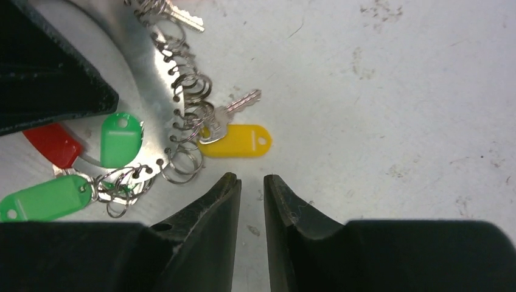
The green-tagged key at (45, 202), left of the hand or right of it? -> Left
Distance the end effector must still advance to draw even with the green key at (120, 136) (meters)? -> 0.025 meters
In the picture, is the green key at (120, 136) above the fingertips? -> Yes
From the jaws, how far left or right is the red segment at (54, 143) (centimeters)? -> 11.2 centimeters to the left
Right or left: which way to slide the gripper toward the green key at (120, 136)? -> Left
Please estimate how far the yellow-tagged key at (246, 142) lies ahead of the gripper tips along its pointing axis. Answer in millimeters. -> 32 millimeters
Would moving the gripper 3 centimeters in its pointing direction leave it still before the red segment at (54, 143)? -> No
